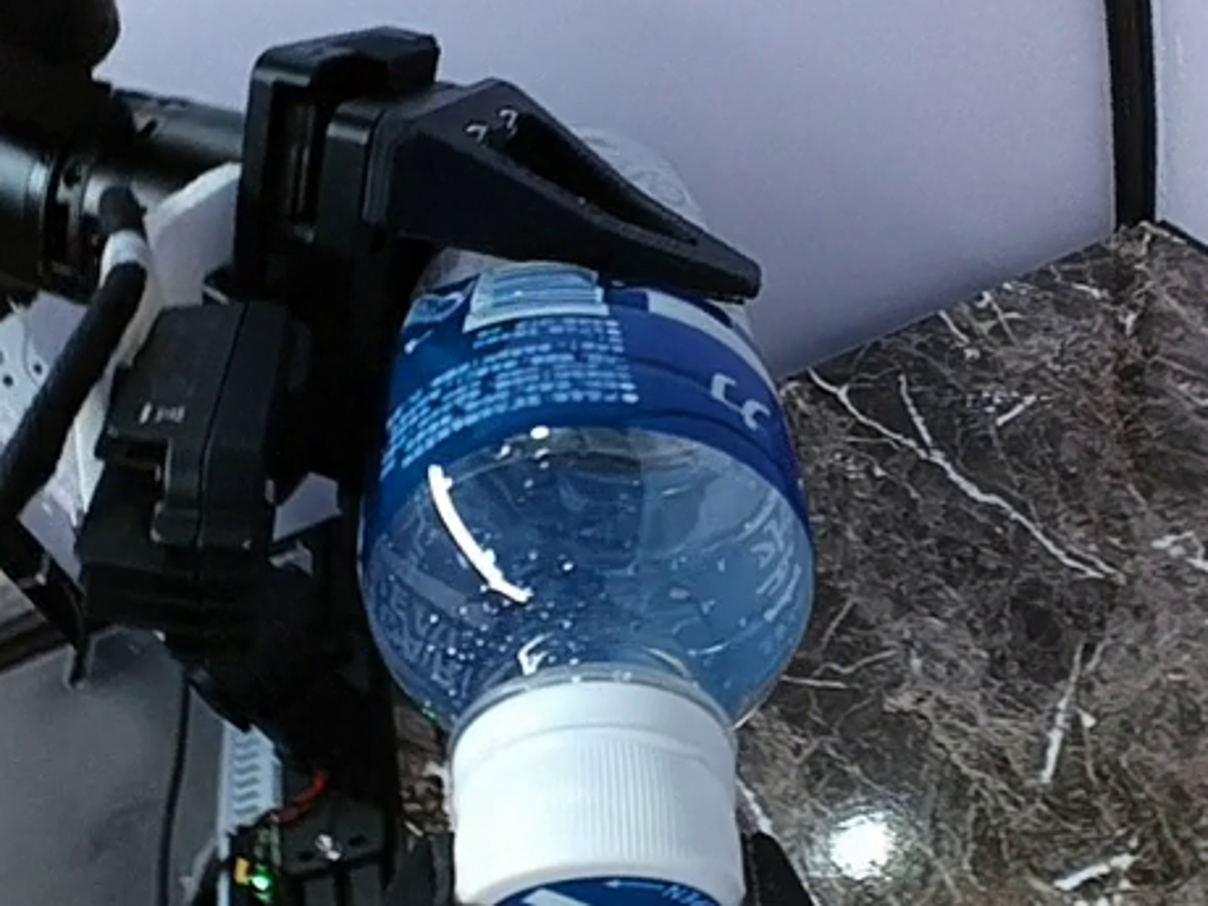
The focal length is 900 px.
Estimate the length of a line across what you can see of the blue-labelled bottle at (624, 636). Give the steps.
True size ≈ 5.8 cm
Endpoints: (363, 583), (780, 668)
Apparent size = √((780 - 363)² + (668 - 583)²) = 426 px
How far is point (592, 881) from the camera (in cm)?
7.7
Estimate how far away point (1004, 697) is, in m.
0.416
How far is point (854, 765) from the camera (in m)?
0.418
